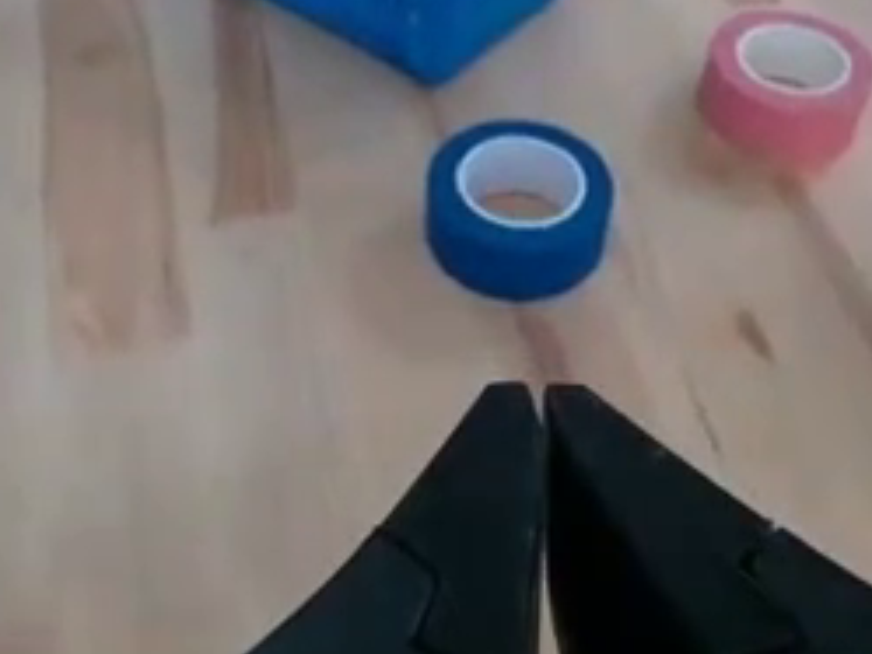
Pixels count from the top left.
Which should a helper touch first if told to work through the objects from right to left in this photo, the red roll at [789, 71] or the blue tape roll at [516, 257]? the red roll
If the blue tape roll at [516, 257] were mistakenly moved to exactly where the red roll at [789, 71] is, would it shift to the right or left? right
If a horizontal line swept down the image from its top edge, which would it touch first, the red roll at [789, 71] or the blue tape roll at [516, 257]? the red roll
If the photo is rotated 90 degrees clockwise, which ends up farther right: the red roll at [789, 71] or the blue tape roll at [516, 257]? the red roll
